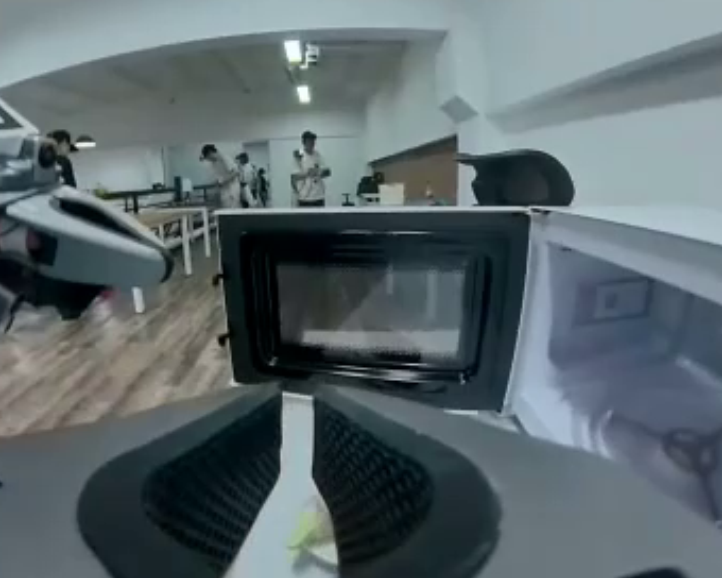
Camera-to-point at (168, 362) range?
Answer: 178 cm
If I'm looking through this camera, how far away is the point at (77, 334)?
Answer: 185 cm
Give me the range from the camera to the point at (523, 164).
Answer: 66 cm
Distance, the point at (457, 49) to the point at (77, 334)?
Answer: 362 cm
the depth at the point at (213, 319)?
Answer: 240 cm
Estimate the real-world distance between the point at (213, 319) and the point at (168, 362).
Answer: 66 cm
